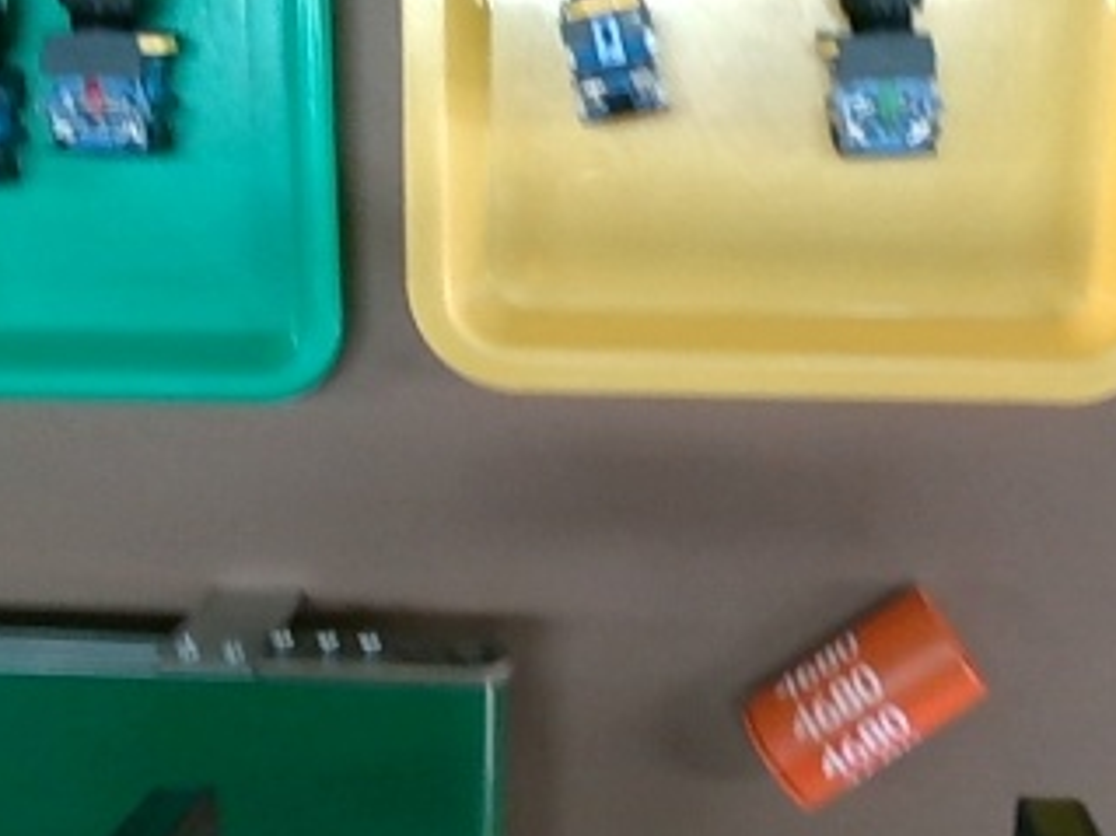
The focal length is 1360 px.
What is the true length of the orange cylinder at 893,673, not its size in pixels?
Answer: 0.081 m
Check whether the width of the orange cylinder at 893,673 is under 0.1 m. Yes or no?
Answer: yes
